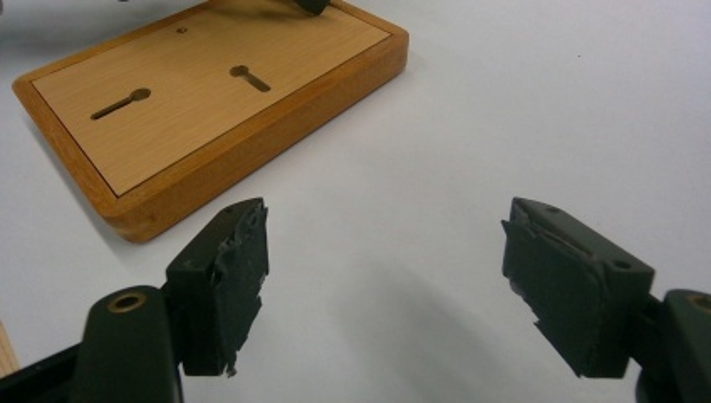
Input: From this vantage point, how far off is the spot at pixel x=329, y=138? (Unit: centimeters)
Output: 18.3
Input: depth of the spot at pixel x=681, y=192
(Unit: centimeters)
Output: 15.8
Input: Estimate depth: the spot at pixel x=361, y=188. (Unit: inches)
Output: 6.5
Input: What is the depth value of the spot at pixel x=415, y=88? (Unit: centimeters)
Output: 20.5
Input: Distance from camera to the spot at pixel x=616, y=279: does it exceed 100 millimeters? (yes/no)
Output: No.
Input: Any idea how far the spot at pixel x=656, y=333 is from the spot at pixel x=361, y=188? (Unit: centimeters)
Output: 11.7
